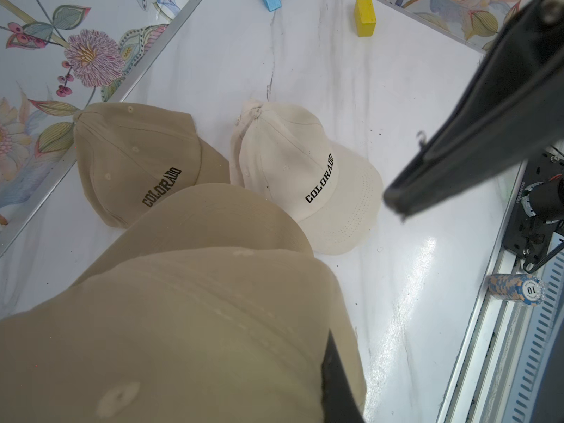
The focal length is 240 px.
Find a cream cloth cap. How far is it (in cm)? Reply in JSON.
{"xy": [292, 171], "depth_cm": 32.0}
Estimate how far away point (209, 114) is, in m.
0.43
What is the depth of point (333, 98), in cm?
45.6
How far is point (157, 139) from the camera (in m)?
0.35
